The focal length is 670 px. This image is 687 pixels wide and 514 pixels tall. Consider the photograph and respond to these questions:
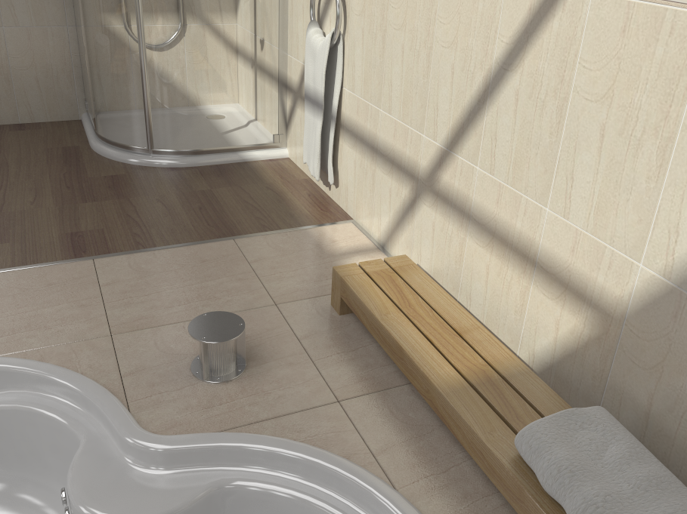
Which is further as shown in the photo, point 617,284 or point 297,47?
point 297,47

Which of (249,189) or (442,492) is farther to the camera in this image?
(249,189)

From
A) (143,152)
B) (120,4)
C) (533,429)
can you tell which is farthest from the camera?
(143,152)

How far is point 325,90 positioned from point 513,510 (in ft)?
6.05

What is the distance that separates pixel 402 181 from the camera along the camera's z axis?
2.31m

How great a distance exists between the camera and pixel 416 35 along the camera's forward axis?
6.81 ft

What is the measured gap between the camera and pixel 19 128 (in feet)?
11.7

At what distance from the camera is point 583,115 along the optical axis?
1488 millimetres

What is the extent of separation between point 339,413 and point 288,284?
2.15 ft

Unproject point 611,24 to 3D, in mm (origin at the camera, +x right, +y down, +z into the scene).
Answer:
(555, -481, 1375)

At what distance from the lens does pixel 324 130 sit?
2810 mm

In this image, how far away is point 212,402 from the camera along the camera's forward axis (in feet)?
5.60

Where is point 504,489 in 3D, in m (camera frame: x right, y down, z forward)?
(0.33, 0.48, 1.38)

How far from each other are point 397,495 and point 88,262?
1.41 meters

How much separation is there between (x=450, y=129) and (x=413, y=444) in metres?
0.92

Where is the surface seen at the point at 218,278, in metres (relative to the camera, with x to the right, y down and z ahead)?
(-0.42, 0.07, 2.27)

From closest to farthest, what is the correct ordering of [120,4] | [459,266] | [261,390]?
1. [261,390]
2. [459,266]
3. [120,4]

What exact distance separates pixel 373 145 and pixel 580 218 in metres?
1.07

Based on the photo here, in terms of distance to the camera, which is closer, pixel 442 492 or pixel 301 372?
pixel 442 492

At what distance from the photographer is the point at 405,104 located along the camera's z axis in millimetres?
2207

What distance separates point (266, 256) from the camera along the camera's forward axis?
2.42m

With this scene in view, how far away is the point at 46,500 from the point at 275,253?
106 cm

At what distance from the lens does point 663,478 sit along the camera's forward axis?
4.05 ft
